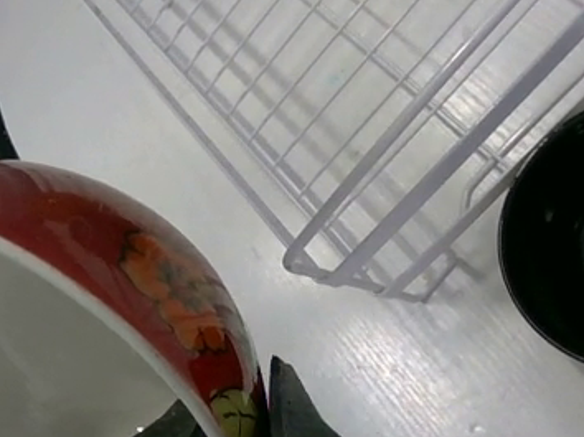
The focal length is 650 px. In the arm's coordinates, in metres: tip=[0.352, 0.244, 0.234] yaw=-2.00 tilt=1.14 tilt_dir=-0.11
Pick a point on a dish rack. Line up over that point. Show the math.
Dish rack: pixel (368, 61)
Going straight down, the gripper lands at: (512, 392)
Error right in the picture ≈ -0.074 m
Error up in the picture ≈ 0.203 m
Picture right, in the arm's axes = (cos(yaw), sin(yaw)) = (cos(-2.00), sin(-2.00)) = (-0.416, -0.909)
Picture up, in the arm's axes = (-sin(yaw), cos(yaw)) = (0.909, -0.416)
Move = error right × picture right + error up × picture up = -0.074 × (-0.416, -0.909) + 0.203 × (0.909, -0.416) = (0.215, -0.017) m
Goal = tip + move = (0.352, 0.244) + (0.215, -0.017) = (0.567, 0.227) m
Distance to move = √(0.215² + (-0.017)²) = 0.216 m
Lined up before moving (within 0.02 m)? 0.216 ≥ 0.02, so no
